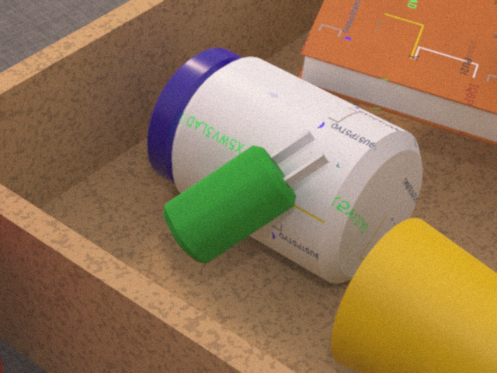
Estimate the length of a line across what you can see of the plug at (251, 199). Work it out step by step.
Real span ≈ 2.9 cm
Edges: (227, 162), (267, 223)
Span in the image = √((267 − 227)² + (223 − 162)²) = 73 px
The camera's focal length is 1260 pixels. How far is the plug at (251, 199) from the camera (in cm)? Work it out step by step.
Depth = focal length × real span ÷ span in the image = 1260 × 2.9 ÷ 73 = 50.1 cm
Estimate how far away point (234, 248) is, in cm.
56.2
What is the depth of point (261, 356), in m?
0.42
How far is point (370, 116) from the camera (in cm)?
52.7
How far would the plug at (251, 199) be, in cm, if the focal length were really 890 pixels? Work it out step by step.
Depth = focal length × real span ÷ span in the image = 890 × 2.9 ÷ 73 = 35.4 cm
